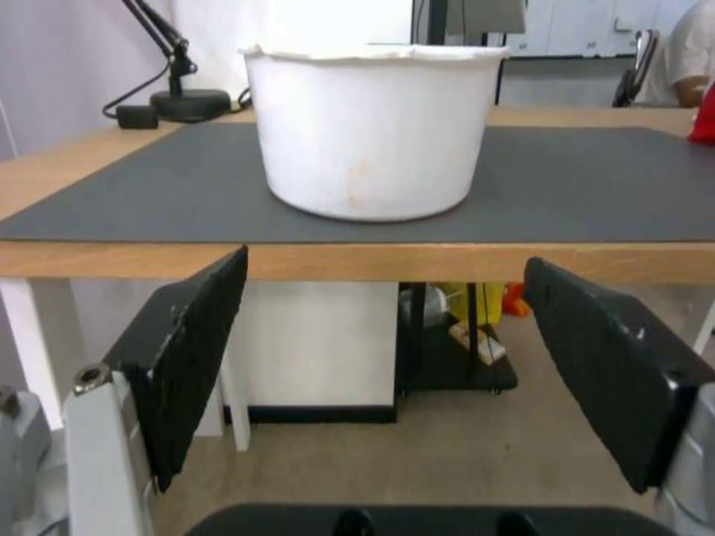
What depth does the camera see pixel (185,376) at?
Roughly 90 mm from the viewpoint.

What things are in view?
White tub, table, grey mat, black lamp, gripper fingers, part of a person.

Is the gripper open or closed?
It's open.

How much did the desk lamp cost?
I can't tell the lamp's price from a photo.

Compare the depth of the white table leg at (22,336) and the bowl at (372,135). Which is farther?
The white table leg is farther.

